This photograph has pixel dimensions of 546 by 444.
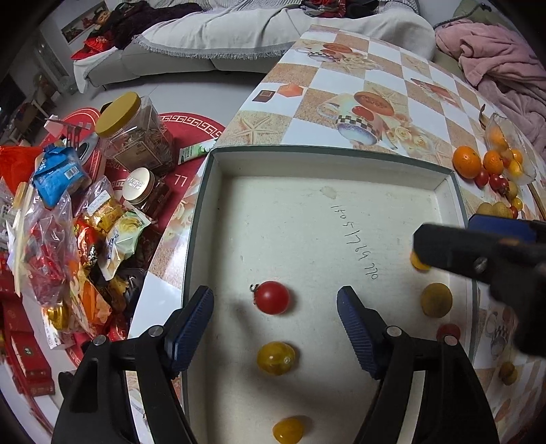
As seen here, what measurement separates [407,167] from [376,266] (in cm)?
8.6

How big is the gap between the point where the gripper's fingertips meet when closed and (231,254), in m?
0.042

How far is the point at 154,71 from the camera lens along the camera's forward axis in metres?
0.950

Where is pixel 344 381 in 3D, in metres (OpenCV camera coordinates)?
(0.050, 0.106, 0.118)

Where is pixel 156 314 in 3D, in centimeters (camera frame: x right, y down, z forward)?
(-9.7, 6.6, 14.4)

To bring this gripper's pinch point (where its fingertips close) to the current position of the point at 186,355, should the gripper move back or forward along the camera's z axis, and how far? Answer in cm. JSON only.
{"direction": "back", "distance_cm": 5.9}

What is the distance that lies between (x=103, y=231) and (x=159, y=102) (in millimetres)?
1211

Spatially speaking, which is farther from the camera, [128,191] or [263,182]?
[128,191]

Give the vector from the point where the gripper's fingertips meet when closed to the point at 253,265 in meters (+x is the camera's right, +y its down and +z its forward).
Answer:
(-0.015, -0.012, 0.018)

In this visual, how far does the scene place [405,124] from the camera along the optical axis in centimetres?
19.1

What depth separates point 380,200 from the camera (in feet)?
0.524

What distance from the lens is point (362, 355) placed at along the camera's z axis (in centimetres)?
7.2

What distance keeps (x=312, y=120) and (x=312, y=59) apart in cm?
15.6

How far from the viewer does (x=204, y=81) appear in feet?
3.424

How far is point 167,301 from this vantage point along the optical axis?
0.147 m

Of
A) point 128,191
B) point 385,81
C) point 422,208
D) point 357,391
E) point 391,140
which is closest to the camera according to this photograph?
point 357,391

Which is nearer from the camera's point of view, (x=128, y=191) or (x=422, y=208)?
(x=422, y=208)

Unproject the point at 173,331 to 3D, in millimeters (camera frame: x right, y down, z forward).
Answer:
(-42, 41, 73)

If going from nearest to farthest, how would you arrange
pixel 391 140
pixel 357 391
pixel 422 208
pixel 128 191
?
pixel 357 391 < pixel 422 208 < pixel 391 140 < pixel 128 191

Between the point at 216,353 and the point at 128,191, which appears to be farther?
the point at 128,191

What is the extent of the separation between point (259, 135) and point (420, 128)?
0.198 metres

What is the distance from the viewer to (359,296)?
137mm

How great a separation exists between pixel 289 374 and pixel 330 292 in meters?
0.066

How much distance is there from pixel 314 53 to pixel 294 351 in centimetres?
39.1

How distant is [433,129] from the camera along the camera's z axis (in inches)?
7.43

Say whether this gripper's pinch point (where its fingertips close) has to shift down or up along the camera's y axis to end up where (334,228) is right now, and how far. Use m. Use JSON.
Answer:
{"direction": "up", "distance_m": 0.038}

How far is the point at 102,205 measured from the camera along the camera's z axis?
304mm
